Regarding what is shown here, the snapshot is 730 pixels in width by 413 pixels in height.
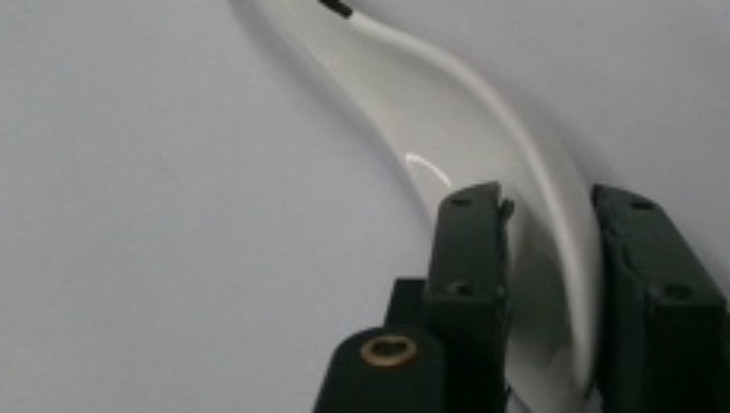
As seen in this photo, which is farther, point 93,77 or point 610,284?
point 93,77

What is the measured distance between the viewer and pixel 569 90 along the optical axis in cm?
12.0

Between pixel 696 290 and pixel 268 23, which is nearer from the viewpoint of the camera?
pixel 696 290

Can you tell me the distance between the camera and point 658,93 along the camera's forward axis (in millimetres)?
115

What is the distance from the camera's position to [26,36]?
165 millimetres

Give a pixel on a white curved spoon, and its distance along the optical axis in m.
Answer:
[439,112], 0.101 m

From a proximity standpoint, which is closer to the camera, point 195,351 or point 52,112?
point 195,351

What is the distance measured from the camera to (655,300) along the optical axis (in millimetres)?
65

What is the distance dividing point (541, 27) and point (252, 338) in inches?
3.02

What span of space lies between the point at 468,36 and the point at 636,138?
0.038 m

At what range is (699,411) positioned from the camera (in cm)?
6.6

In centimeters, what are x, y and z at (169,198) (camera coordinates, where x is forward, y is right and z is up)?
(13.8, -3.6, 0.2)

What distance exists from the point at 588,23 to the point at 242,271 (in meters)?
0.078

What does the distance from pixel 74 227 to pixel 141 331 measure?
2.7 centimetres

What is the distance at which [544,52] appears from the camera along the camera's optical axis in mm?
125

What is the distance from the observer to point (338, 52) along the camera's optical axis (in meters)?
0.119

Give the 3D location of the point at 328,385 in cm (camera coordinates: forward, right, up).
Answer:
(6.3, -0.3, -1.6)

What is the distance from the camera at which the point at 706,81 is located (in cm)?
11.3
